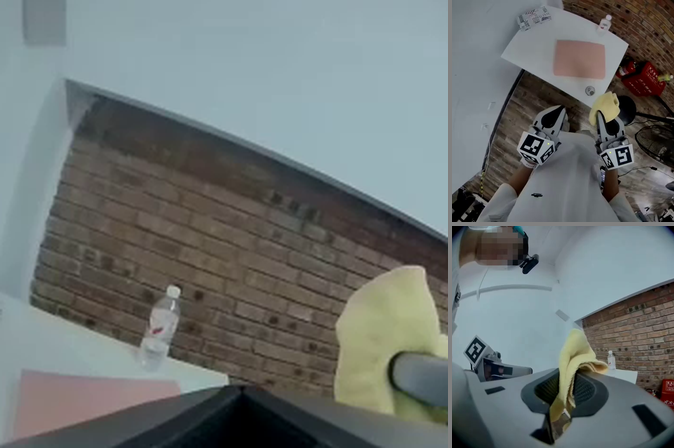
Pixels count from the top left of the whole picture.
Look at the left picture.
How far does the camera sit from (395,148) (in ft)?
2.745

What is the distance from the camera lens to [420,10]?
32.55 inches

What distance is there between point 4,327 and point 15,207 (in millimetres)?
353

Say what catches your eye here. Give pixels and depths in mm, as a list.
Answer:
- mat [90,401]: 417 mm

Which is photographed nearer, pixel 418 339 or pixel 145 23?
pixel 418 339

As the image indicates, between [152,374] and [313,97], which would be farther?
[313,97]

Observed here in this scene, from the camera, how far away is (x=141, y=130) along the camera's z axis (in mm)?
943

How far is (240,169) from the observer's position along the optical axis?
0.971 metres

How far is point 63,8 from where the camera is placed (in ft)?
2.045

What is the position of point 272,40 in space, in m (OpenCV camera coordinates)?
(0.143, -0.566, 0.803)

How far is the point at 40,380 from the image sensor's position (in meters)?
0.413

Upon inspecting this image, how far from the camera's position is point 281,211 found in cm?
98.7

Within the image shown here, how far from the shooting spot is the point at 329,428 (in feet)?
0.222

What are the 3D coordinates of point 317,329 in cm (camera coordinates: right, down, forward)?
(35.6, 39.8, 100.6)

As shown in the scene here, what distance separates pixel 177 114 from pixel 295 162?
36.9 cm

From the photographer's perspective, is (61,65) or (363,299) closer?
(363,299)

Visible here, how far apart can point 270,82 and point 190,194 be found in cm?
43.4

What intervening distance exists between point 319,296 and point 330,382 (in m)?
0.382
